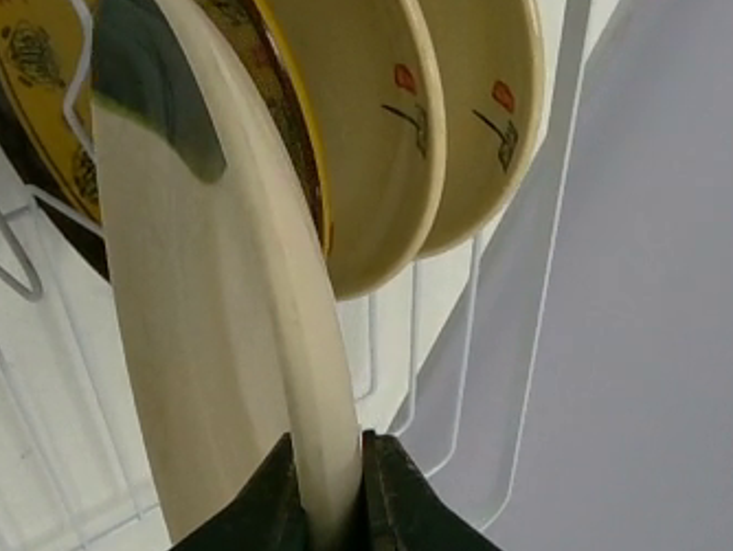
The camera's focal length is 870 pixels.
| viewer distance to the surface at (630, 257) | 486 millimetres |
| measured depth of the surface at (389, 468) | 116 millimetres |
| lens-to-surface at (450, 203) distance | 253 millimetres |
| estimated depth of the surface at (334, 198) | 235 millimetres |
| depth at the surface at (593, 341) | 497 millimetres |
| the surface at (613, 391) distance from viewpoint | 487 millimetres |
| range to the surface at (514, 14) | 219 millimetres |
